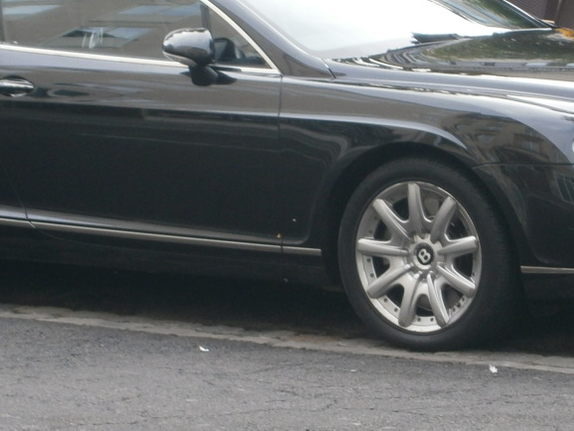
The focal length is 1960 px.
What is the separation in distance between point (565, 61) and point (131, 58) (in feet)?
5.72

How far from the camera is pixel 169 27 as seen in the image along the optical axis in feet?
25.8

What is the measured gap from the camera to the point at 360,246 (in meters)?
7.31

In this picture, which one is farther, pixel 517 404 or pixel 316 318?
pixel 316 318

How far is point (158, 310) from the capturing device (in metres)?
8.31

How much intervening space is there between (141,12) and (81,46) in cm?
30

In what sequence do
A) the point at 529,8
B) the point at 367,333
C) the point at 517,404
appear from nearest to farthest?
the point at 517,404
the point at 367,333
the point at 529,8

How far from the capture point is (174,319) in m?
8.10

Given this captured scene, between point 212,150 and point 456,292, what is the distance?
3.71ft

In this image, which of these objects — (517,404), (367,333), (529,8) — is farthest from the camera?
(529,8)

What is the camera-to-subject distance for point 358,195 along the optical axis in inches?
287

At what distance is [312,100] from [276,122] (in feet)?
0.55

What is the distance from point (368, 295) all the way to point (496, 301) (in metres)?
0.53

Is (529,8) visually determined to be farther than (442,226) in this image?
Yes

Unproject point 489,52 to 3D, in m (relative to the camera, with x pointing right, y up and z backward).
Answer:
(0.80, 0.64, -7.70)

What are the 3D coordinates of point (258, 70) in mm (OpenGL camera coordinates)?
(-110, 564, -7583)

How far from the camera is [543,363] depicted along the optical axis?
7086mm

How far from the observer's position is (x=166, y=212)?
7773mm

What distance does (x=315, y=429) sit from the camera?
6102 mm

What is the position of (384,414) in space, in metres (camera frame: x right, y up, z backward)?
(0.31, -0.64, -6.29)

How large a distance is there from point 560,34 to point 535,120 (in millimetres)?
1498

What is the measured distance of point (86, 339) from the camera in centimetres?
769
